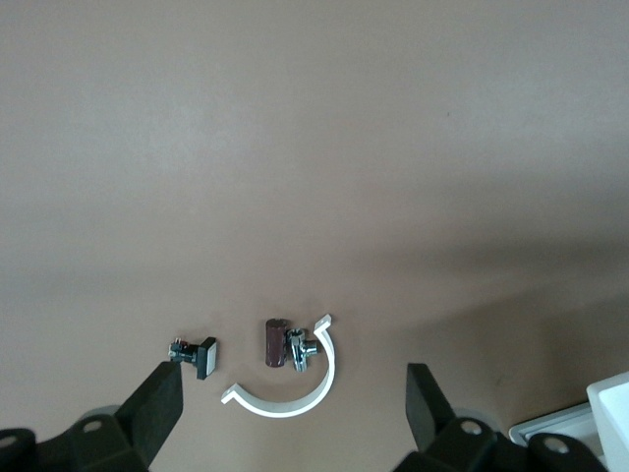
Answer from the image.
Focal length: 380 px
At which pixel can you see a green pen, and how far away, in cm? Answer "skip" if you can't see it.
skip
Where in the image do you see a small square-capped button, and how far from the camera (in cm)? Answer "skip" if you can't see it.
x=201, y=356, 52.0 cm
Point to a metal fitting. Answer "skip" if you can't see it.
x=300, y=348
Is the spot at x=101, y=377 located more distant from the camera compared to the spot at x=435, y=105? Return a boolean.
true
